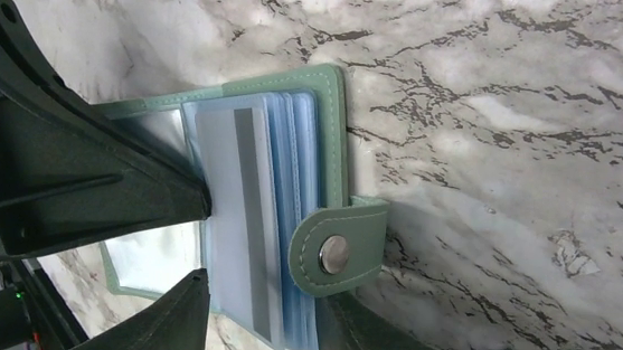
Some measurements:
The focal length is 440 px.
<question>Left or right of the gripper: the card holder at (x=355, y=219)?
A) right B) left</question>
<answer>A</answer>
